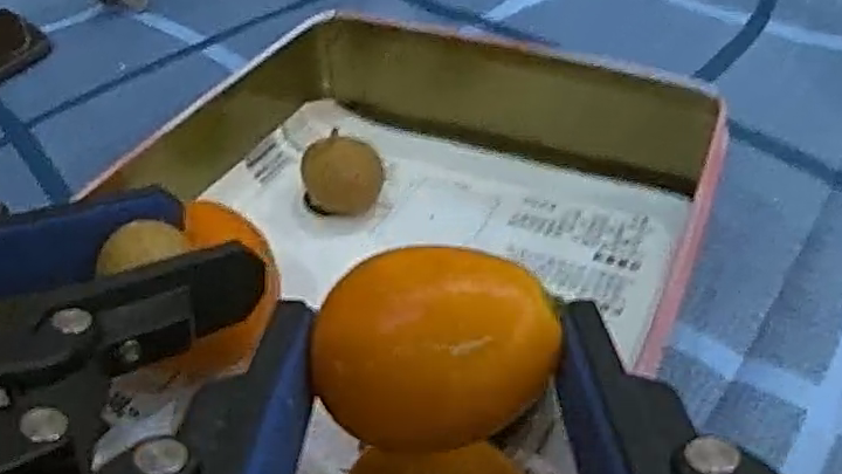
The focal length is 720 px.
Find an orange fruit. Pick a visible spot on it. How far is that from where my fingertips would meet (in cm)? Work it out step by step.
Where the fingertips would meet: pixel (434, 339), depth ~ 12.9 cm
Orange fruit: pixel (434, 345), depth ~ 10.1 cm
Ahead = object depth - fingertip depth = 10.1 - 12.9 = -2.8 cm
Right of the fingertips ~ 0.0 cm
Down from the fingertips ~ -0.7 cm
Total distance = sqrt(ahead**2 + right**2 + down**2) = sqrt((-2.8)**2 + 0.0**2 + (-0.7)**2) = 2.9 cm
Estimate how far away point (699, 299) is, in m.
0.20
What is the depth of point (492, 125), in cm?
25.4
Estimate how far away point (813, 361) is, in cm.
17.3
